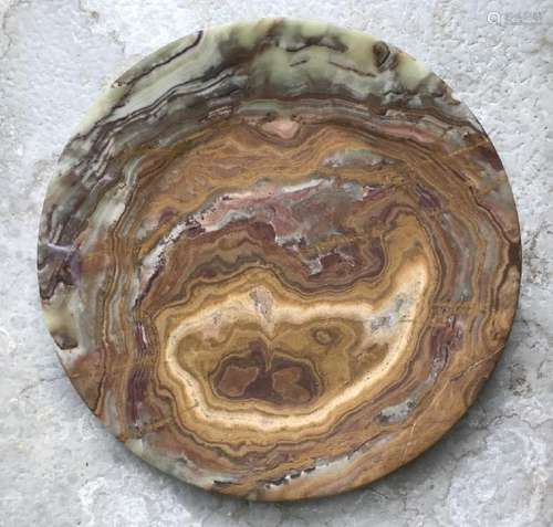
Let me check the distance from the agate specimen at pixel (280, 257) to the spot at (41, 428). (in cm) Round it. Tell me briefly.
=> ~16 cm
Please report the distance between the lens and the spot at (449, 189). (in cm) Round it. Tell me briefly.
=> 65 cm, roughly.
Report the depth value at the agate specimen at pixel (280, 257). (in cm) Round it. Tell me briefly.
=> Roughly 66 cm from the viewpoint.
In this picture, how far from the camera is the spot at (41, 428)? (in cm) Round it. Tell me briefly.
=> Close to 69 cm.
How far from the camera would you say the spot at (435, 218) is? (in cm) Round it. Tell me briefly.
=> Estimated at 65 cm.
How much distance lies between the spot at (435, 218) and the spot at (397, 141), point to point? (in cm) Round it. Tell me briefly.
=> Roughly 4 cm.
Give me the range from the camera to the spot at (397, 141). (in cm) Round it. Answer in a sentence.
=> Its depth is about 65 cm.
